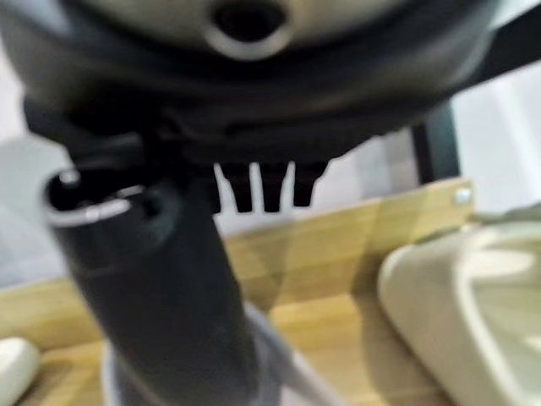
> If you measured from the camera, would the surface at 15,94 or the surface at 177,358 be closer?
The surface at 177,358
> Of the two, the surface at 212,375 and the surface at 536,280, which one is farther back?
The surface at 536,280
> For this photo, is the surface at 269,176 or the surface at 222,150 closer to the camera?
The surface at 222,150
> What depth does the camera see the surface at 184,303 at?
Around 0.070 m
> What's the length of the vector from the surface at 212,375 to the surface at 222,150?
Around 0.073 m
